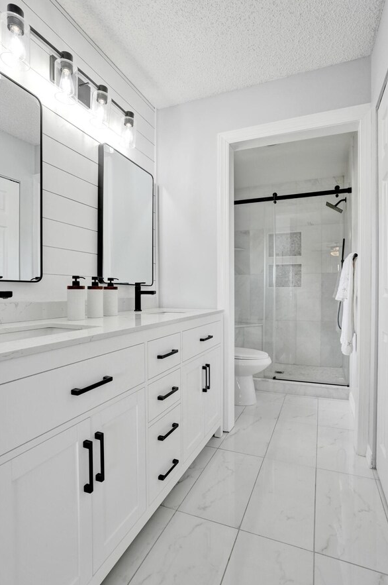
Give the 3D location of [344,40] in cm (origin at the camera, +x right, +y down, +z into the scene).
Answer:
(87, -146, 185)

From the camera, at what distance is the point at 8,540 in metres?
0.73

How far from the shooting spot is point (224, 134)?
2.33 meters

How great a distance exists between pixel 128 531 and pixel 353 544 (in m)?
0.89

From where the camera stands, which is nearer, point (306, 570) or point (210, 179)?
point (306, 570)

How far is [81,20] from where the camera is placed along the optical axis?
68.2 inches

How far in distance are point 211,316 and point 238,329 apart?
79.3 inches

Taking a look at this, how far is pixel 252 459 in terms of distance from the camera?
1.96m

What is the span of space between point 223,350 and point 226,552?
122 centimetres

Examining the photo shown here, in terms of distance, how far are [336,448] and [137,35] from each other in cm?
277

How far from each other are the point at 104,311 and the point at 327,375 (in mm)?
2735

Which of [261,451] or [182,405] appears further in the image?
[261,451]

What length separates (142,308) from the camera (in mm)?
2298

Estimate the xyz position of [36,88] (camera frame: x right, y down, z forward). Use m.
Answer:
(-0.72, -0.93, 1.49)

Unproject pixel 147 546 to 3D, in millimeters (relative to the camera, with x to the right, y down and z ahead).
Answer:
(-184, 1004, 1297)

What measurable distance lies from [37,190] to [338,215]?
3.19 m

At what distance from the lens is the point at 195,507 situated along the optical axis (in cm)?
154

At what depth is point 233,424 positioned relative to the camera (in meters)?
2.41

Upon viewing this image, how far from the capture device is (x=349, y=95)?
203cm

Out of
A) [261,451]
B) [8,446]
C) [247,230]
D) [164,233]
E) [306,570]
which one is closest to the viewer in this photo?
[8,446]

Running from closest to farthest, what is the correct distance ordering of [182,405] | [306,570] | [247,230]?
1. [306,570]
2. [182,405]
3. [247,230]

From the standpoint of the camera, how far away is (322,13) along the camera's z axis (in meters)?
1.69

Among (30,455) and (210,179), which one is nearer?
(30,455)
